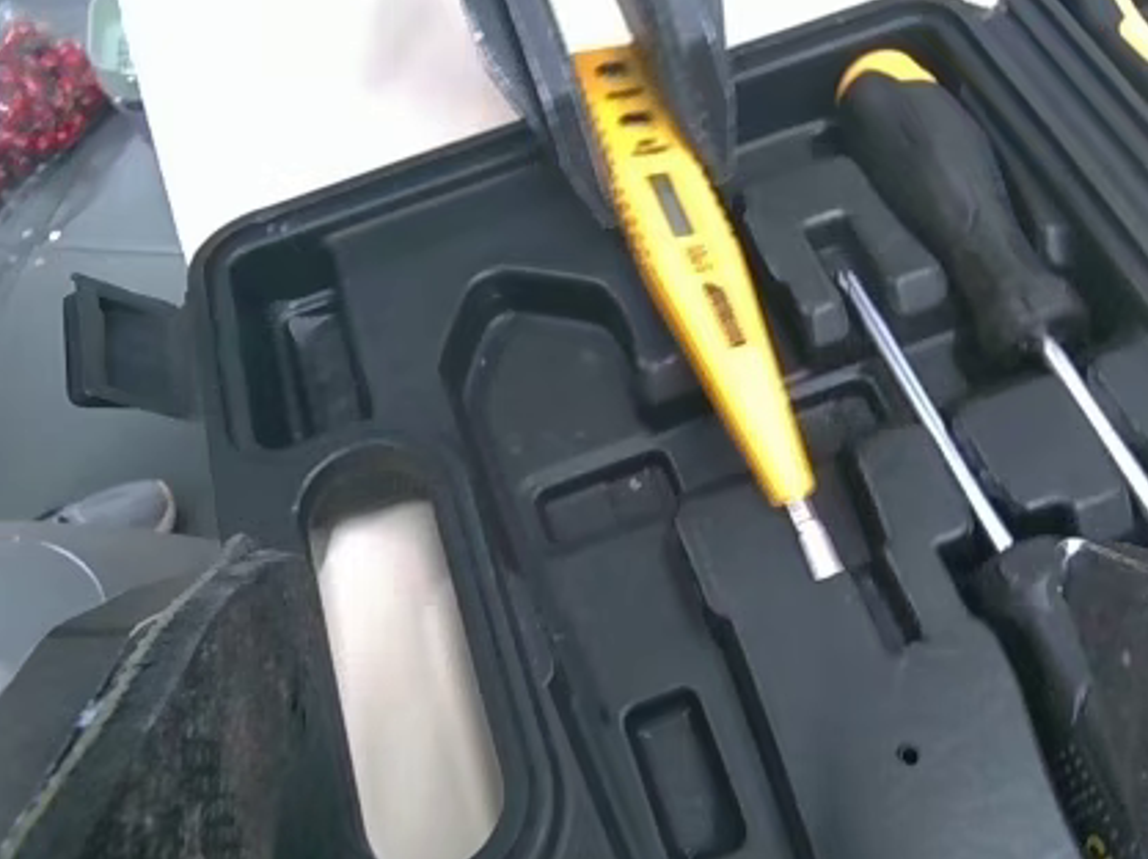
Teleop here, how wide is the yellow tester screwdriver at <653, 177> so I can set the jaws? Around 0.7 inches across.
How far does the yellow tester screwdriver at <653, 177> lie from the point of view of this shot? 8.9 inches from the camera.
